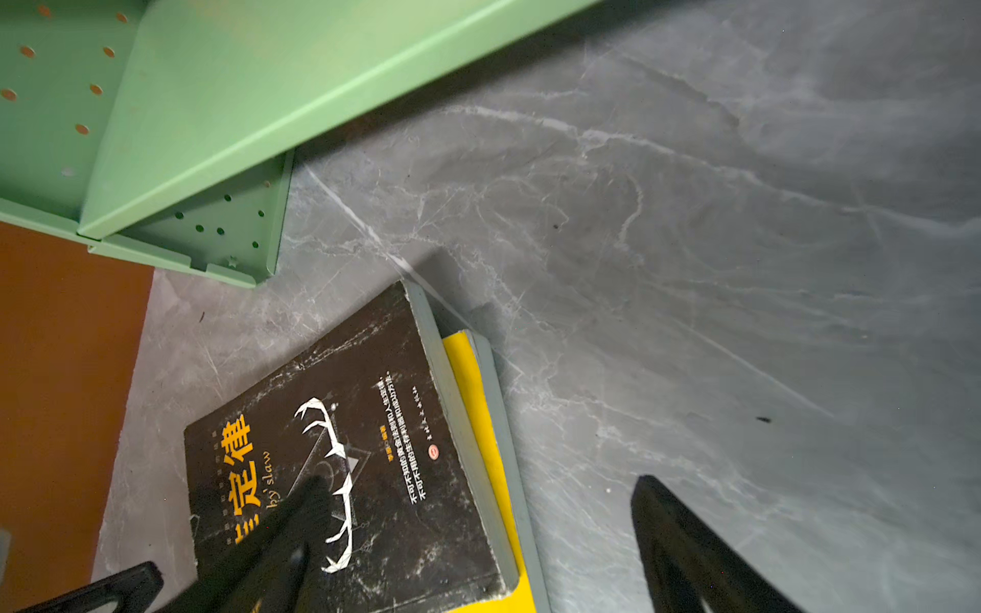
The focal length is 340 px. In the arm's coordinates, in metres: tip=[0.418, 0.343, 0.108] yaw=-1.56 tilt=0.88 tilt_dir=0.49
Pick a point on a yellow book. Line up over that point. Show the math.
Yellow book: pixel (468, 348)
Where the gripper would land: (565, 453)
Offset right in the picture ~ -0.043 m
Offset up in the picture ~ 0.049 m
Picture right, in the arm's axes = (cos(yaw), sin(yaw)) = (cos(-1.56), sin(-1.56)) = (0.011, -1.000)
Picture up, in the arm's axes = (-sin(yaw), cos(yaw)) = (1.000, 0.011)
Move = offset right * picture right + offset up * picture up = -0.043 * (0.011, -1.000) + 0.049 * (1.000, 0.011) = (0.049, 0.044) m
Goal = tip + move = (0.418, 0.343) + (0.049, 0.044) = (0.467, 0.387) m
Distance to move = sqrt(0.049**2 + 0.044**2) = 0.066 m
Already lined up (within 0.02 m)? 0.066 >= 0.02, so no
